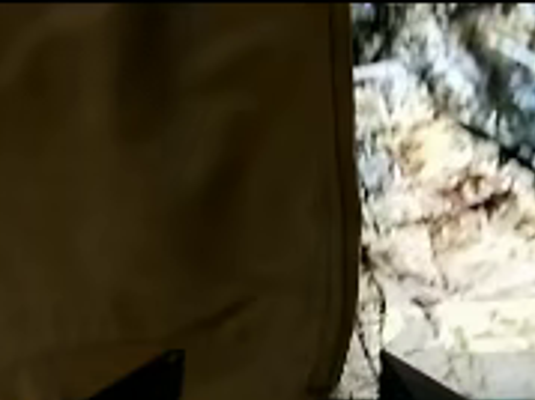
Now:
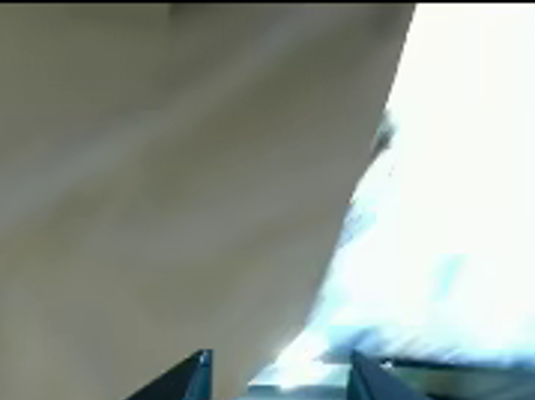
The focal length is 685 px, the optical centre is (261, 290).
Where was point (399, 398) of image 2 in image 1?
on the gripper
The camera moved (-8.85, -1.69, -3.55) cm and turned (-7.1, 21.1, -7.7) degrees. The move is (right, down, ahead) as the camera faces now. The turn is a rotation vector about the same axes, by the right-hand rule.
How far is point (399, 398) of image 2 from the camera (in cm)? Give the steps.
Same point in image 1: it moves with the camera, so can't triangulate
Depth ≈ 13.6 cm
